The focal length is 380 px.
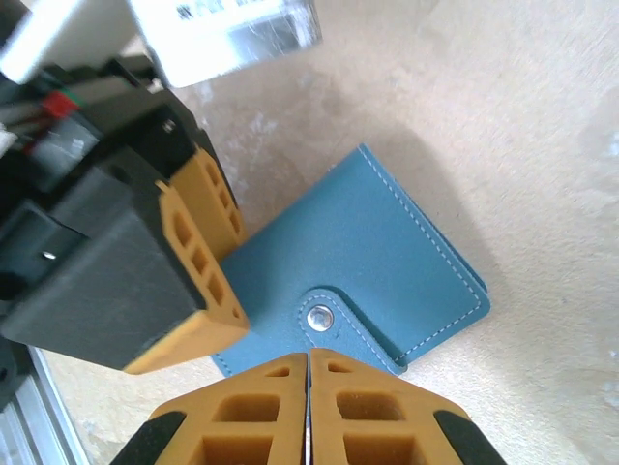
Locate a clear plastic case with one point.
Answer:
(227, 29)

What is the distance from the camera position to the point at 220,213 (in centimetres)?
14.9

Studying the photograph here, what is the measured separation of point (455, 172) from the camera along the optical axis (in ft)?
0.494

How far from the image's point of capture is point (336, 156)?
175 millimetres

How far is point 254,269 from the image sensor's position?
14.6 centimetres

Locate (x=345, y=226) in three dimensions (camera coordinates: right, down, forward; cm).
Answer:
(1.4, -0.1, 13.8)

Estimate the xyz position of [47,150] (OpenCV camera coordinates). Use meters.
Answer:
(-0.062, -0.019, 0.091)

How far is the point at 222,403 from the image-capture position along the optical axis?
0.228ft

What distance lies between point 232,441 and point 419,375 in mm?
109

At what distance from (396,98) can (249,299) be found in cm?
10.5

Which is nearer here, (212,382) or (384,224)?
(384,224)

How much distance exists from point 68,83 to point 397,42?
0.426 ft

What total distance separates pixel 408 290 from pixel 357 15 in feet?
0.421

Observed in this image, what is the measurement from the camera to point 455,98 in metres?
0.153

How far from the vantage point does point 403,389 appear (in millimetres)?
71

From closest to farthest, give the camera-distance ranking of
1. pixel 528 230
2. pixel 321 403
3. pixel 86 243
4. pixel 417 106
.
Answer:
pixel 321 403
pixel 86 243
pixel 528 230
pixel 417 106

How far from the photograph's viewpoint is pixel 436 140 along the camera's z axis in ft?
0.509

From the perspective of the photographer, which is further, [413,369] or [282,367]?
[413,369]
